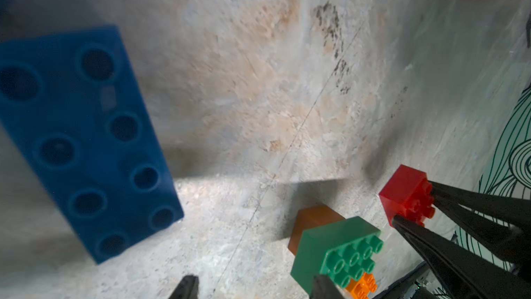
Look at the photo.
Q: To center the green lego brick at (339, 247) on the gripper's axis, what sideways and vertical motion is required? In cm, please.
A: right by 4.9 cm, then down by 2.1 cm
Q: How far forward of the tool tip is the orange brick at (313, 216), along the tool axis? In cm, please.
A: about 6.5 cm
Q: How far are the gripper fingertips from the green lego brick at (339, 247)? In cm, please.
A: about 6.4 cm
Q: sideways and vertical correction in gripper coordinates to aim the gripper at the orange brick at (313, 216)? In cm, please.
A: right by 4.1 cm, then down by 2.5 cm
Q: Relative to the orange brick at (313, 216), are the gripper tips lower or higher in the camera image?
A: lower
